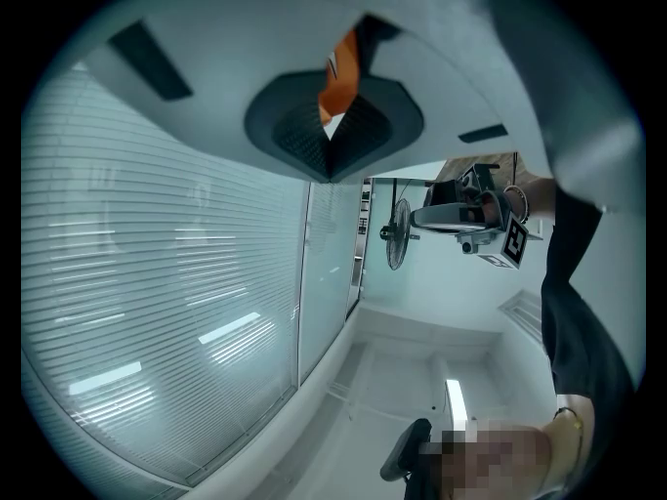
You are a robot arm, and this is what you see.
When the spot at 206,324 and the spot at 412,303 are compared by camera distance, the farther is the spot at 412,303.
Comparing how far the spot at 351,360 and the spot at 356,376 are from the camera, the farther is the spot at 351,360.
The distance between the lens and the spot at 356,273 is 2.61m.
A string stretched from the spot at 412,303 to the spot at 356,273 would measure 1.16m.
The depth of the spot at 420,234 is 2.21m.
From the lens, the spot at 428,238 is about 2.18m away.
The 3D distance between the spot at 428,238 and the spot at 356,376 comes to 2.56m.
